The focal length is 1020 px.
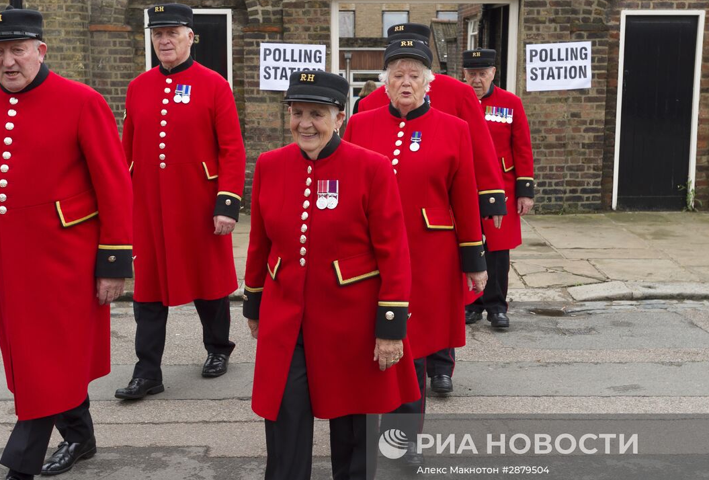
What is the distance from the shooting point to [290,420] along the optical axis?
4.00 m

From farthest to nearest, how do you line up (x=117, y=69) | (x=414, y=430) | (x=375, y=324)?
(x=117, y=69)
(x=414, y=430)
(x=375, y=324)

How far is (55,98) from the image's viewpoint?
4.38 metres

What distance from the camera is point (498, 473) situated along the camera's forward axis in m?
4.77

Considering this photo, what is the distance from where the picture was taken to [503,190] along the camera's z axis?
221 inches

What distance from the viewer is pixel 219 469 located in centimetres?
483

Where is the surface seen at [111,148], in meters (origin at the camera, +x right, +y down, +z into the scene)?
(-1.06, -0.40, 4.46)

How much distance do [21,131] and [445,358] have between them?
2723 mm

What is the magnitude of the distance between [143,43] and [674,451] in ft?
29.8

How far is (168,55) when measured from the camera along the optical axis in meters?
6.03

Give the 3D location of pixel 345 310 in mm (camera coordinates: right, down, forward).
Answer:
(-34, 280, 4031)

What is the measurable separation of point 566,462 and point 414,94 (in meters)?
1.92

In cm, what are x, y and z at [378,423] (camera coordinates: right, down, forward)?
(11, 81, 450)

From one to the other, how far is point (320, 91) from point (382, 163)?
1.23ft

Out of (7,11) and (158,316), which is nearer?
(7,11)

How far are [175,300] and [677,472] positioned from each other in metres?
2.97

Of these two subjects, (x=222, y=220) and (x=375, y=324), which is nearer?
(x=375, y=324)

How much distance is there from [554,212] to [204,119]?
24.1ft

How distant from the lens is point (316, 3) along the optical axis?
1213cm

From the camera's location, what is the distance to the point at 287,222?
401 cm

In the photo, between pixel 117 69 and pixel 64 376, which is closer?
pixel 64 376

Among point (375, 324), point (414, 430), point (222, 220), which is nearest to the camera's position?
point (375, 324)

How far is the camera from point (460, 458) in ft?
16.3
